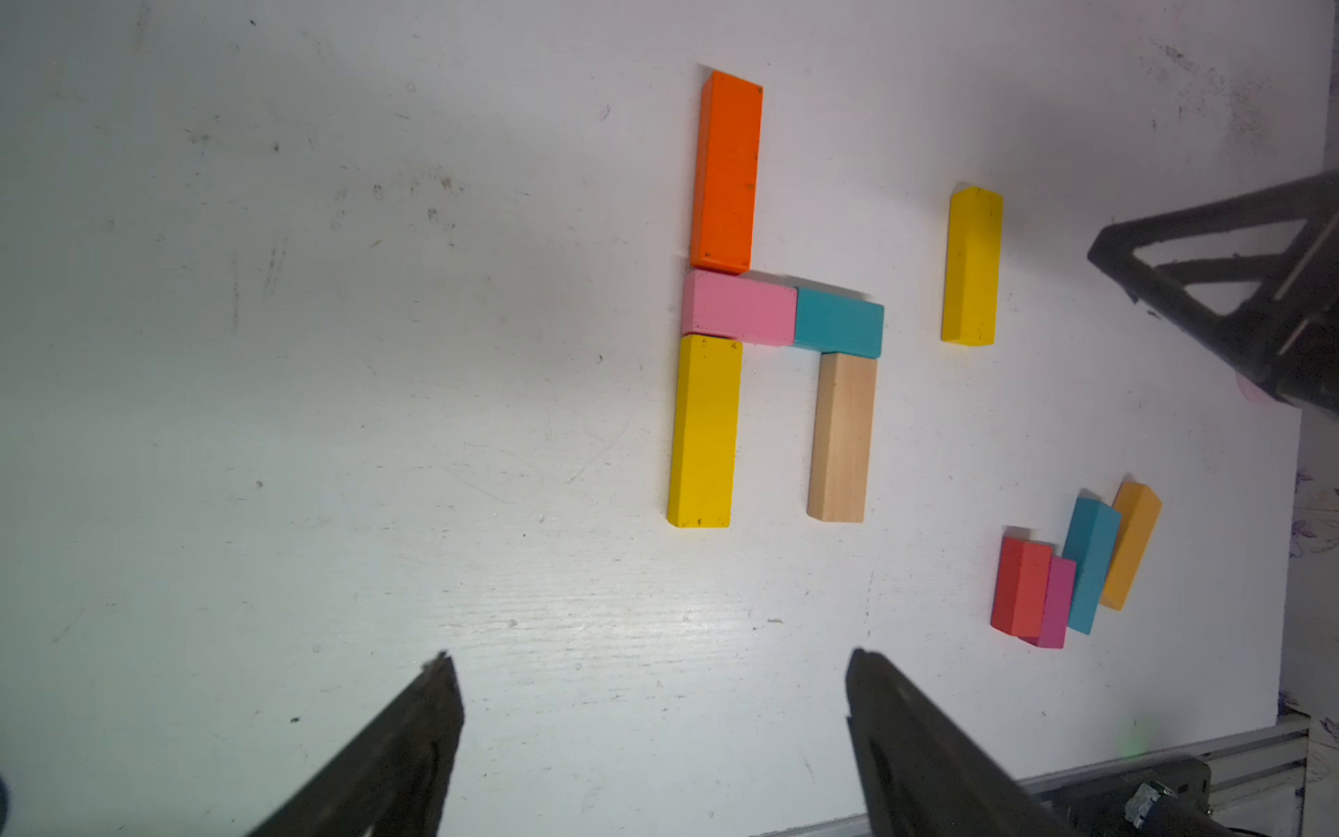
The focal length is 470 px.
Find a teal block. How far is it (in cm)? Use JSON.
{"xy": [839, 323], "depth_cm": 25.6}
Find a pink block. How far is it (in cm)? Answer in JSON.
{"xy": [741, 309], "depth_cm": 23.5}
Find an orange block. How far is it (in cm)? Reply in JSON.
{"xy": [732, 97], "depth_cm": 23.2}
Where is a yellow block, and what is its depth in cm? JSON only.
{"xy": [708, 356], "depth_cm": 23.1}
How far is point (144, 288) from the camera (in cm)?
17.2
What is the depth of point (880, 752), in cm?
8.5
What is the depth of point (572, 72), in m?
0.218
